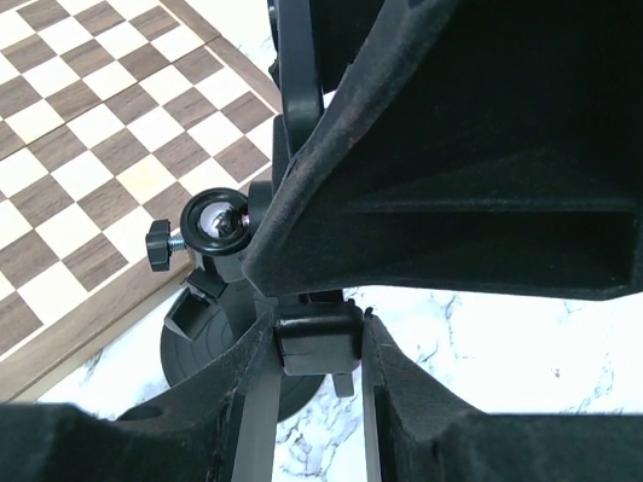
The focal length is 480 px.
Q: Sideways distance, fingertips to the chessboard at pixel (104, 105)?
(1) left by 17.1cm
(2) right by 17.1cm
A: (1)
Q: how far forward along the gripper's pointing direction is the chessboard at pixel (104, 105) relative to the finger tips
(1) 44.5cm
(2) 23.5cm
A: (2)
